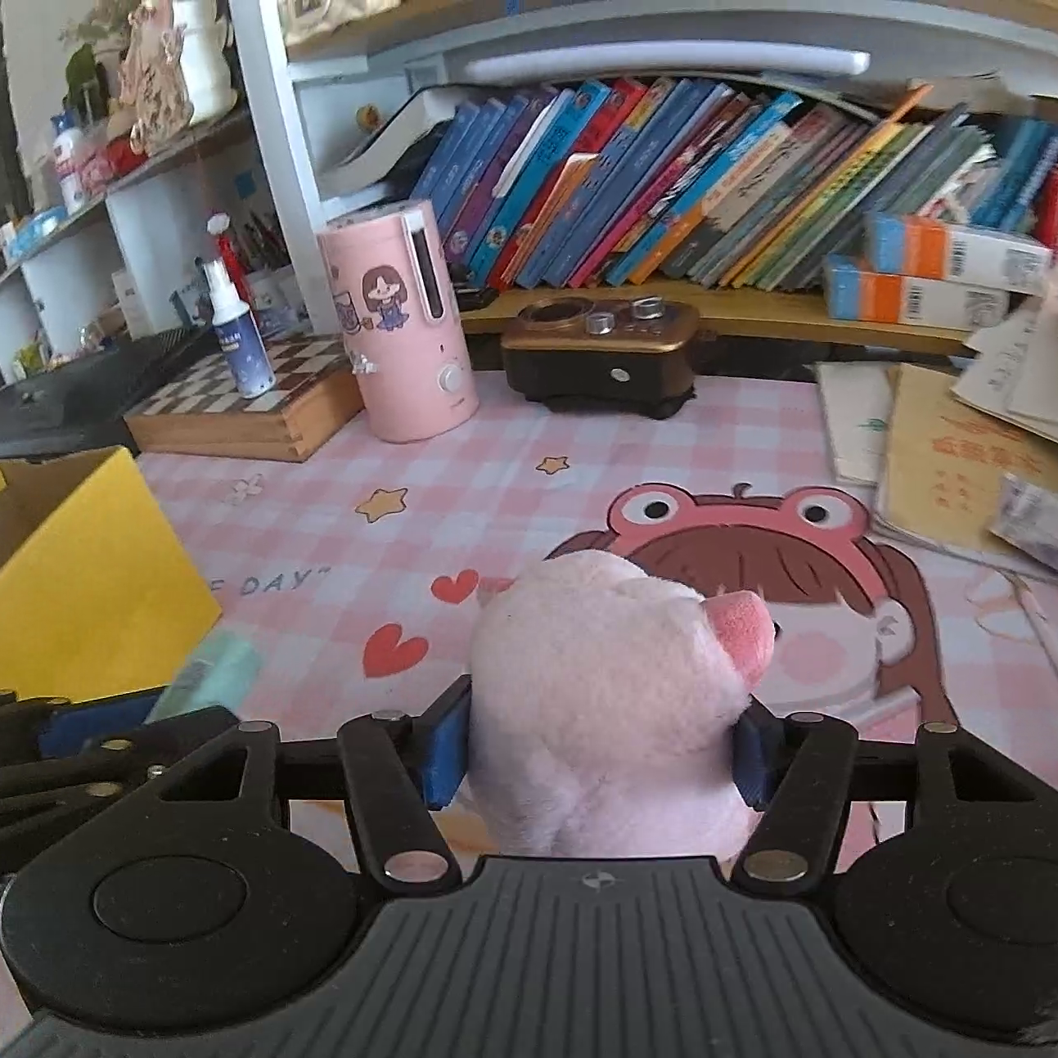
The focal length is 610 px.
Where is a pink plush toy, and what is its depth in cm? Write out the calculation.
Position in the image: (617, 696)
Opposite edges: (472, 699), (743, 709)
Size in the image = sqrt((743 - 472)^2 + (709 - 699)^2) = 271 px
Real size: about 5.3 cm
Distance from the camera = focal length * real size / size in the image = 610 * 5.3 / 271 = 11.9 cm
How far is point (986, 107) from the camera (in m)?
0.33
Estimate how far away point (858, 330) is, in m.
0.40
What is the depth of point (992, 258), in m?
0.34
